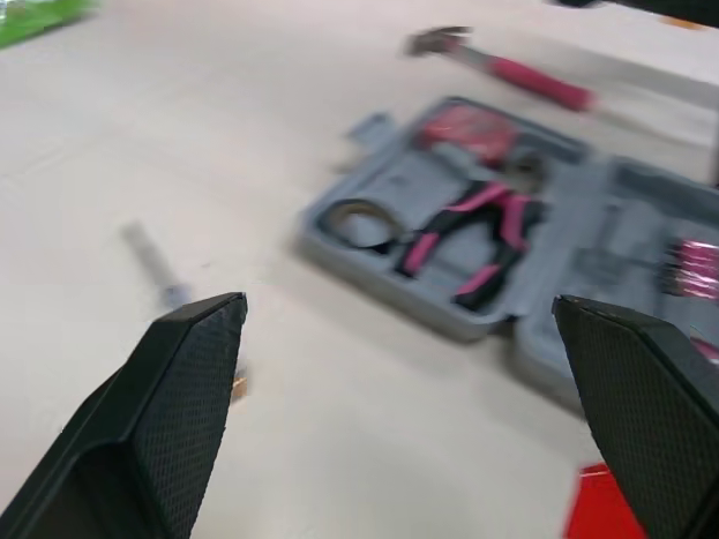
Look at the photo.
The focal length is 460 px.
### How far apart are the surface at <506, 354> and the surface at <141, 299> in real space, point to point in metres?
0.178m.

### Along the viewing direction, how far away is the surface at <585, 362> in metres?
0.090m.

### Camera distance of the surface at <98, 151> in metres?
0.309m.

